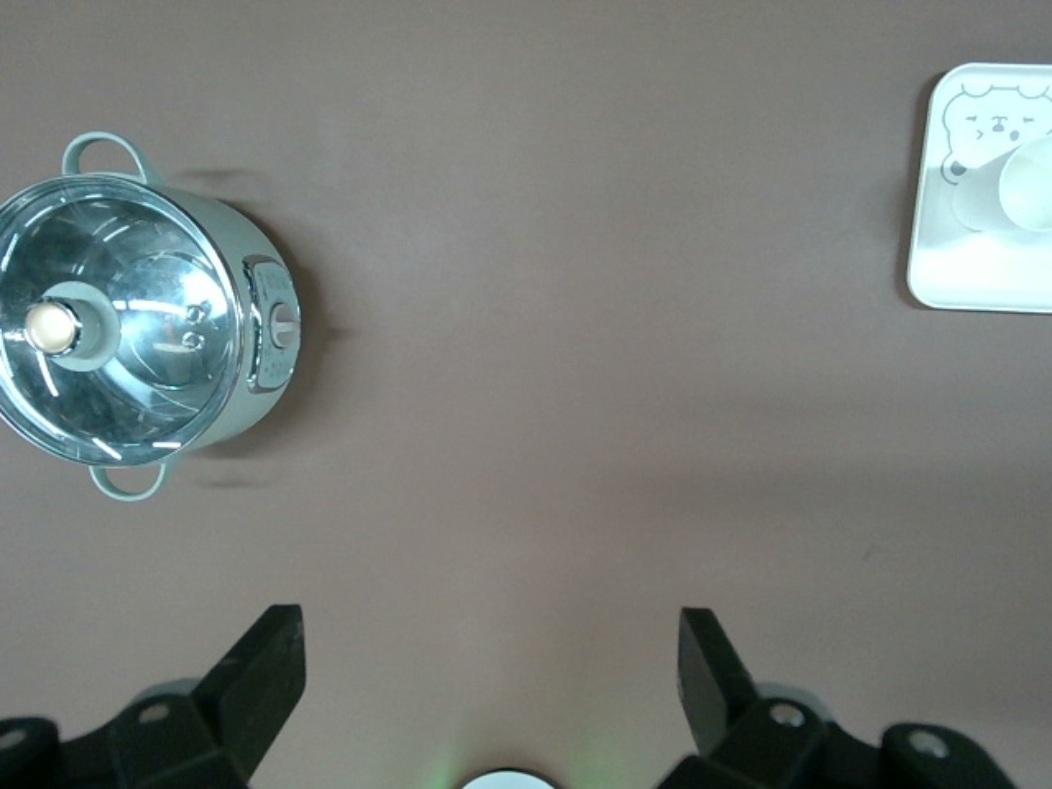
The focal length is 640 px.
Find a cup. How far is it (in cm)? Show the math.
Pixel: (1006, 196)
Edge pixels: (1002, 155), (1002, 230)
Apparent span = 230 - 155 = 75 px
Physical span ~ 6.2 cm
Depth = focal length * physical span / apparent span = 640 * 6.2 / 75 = 52.9 cm
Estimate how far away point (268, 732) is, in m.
0.134
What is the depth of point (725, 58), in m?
0.593
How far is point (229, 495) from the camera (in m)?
0.680
